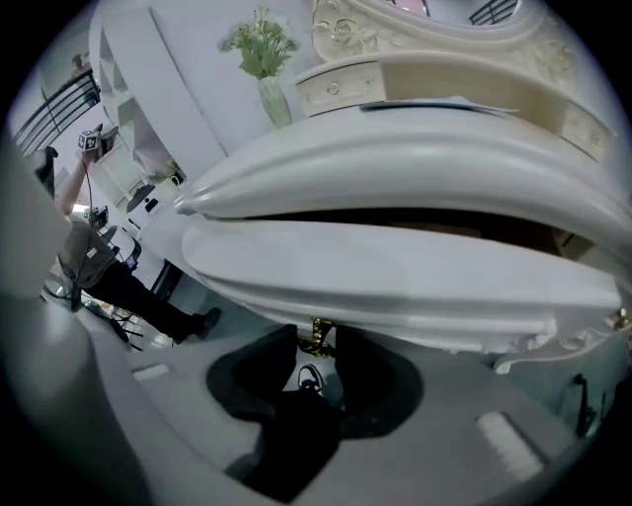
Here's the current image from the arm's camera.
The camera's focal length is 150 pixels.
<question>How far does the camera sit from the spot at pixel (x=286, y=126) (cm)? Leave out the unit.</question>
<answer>29.5</answer>
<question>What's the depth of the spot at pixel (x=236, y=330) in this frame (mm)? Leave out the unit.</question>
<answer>889</answer>
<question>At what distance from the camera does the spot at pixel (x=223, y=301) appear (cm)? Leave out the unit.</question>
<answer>109.2</answer>
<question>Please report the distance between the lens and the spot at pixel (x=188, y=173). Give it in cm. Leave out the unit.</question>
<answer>54.3</answer>
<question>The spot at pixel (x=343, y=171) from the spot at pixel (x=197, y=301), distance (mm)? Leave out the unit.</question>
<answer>1729</answer>
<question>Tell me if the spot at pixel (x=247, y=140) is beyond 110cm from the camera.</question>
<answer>No.</answer>
